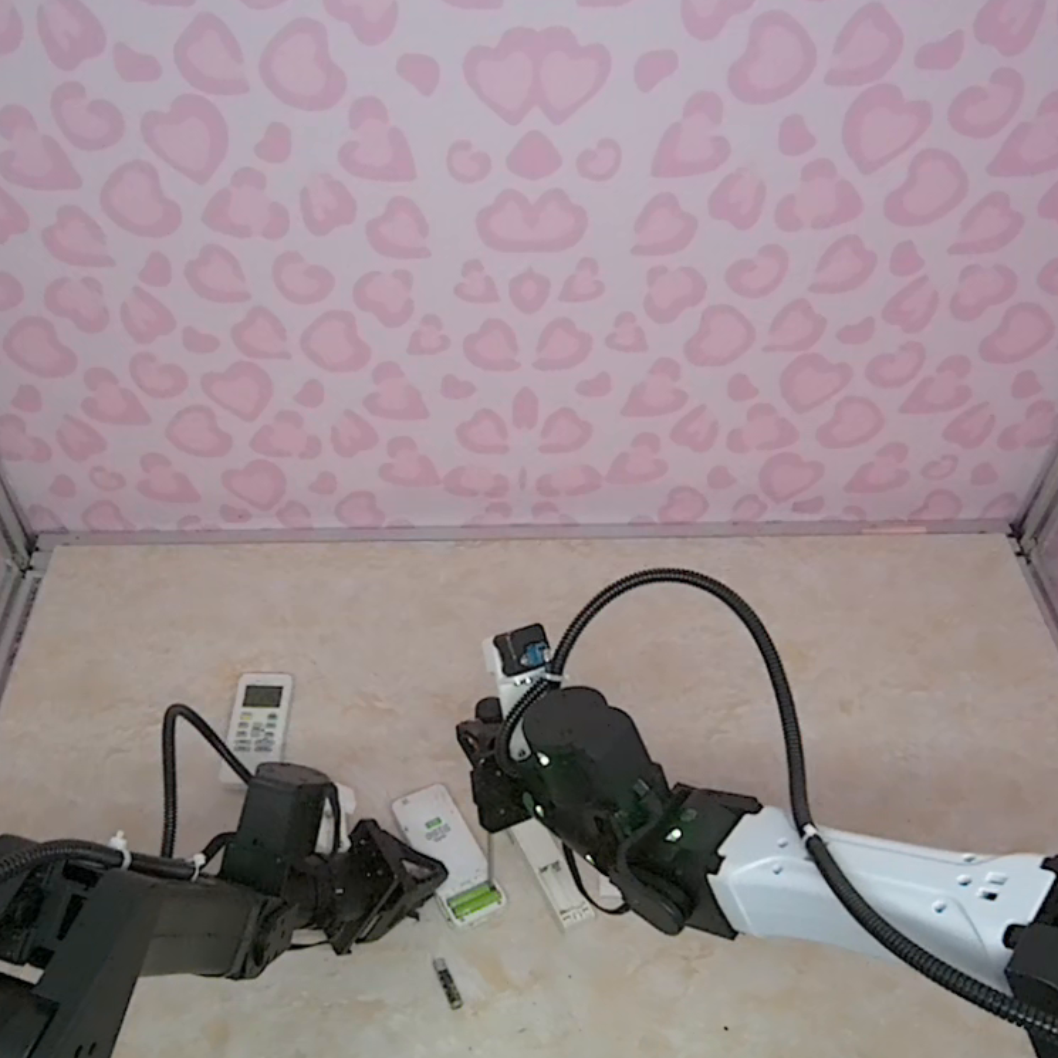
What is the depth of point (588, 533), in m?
1.233
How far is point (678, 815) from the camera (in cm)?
66.6
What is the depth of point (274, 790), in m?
0.770
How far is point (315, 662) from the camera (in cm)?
111.5
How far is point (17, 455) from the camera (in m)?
1.170
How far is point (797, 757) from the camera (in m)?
0.639
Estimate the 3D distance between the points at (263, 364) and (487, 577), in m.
0.333
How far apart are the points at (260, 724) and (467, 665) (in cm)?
22.4
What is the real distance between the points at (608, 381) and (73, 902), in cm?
78.0
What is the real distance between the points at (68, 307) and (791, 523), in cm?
82.9
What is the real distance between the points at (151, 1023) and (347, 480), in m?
0.606
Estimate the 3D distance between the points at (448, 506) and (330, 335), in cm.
26.0
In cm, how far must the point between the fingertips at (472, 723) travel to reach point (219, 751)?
23.1
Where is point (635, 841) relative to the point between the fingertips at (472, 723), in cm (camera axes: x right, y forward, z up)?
10.1, -20.6, -5.4
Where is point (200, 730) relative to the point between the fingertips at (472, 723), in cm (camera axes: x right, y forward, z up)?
-23.4, 5.6, -1.1
